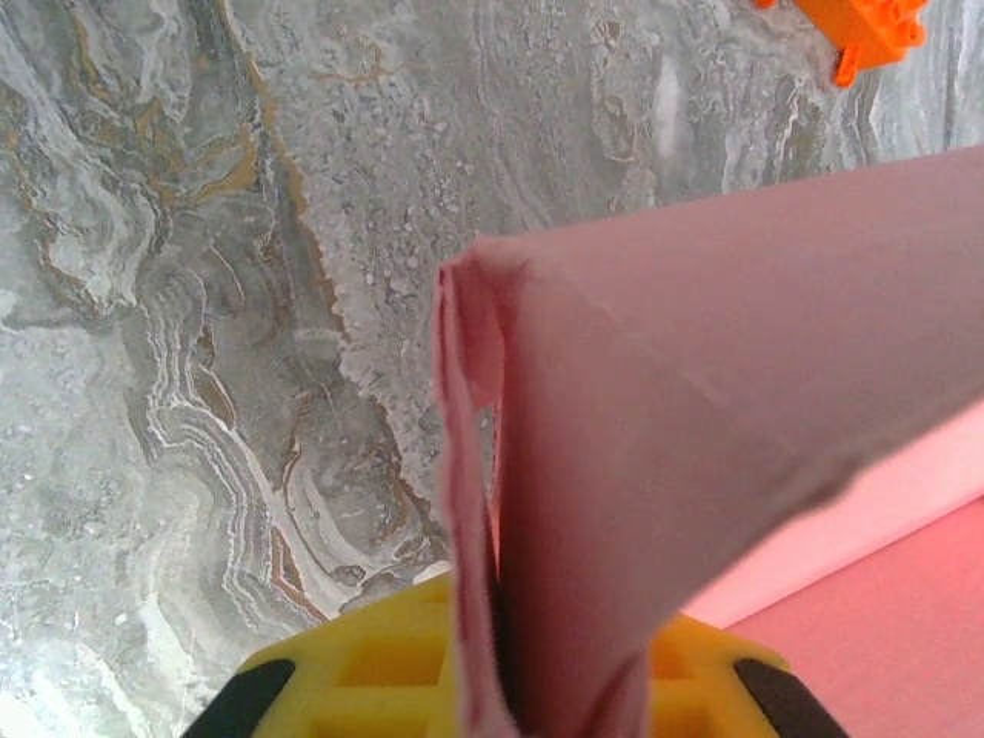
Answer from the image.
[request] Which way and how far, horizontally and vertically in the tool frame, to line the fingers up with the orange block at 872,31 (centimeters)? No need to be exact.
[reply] right 15; up 9
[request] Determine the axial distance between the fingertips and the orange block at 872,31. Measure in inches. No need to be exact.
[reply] 8
